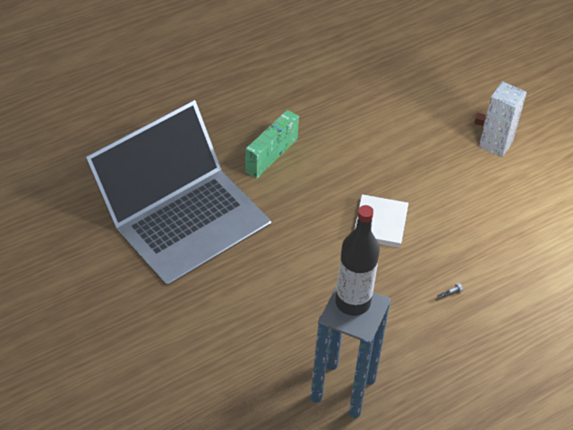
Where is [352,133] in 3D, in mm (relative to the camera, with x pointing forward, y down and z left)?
(3274, -222, -180)

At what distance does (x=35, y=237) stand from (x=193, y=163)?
44.7 centimetres

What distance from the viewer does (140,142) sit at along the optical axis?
9.891ft

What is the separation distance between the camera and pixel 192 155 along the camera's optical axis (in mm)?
3102

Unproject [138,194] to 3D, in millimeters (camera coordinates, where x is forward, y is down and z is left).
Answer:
(3036, -51, 376)

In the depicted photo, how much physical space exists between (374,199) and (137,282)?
65.2 cm

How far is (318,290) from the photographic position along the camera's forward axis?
293.6 cm

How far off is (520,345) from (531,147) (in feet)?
2.143

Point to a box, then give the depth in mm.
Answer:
(387, 219), 3059 mm

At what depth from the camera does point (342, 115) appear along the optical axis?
10.885 ft

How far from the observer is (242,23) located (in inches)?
139.30

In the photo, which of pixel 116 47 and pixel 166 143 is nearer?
pixel 166 143

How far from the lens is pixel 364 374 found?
2.571 metres

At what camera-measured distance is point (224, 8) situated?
11.737 ft

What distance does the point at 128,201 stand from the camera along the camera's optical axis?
119.05 inches

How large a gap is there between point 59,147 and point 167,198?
0.351 metres

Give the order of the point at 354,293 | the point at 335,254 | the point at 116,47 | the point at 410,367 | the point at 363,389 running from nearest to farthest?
the point at 354,293, the point at 363,389, the point at 410,367, the point at 335,254, the point at 116,47

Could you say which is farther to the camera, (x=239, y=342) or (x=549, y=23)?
(x=549, y=23)
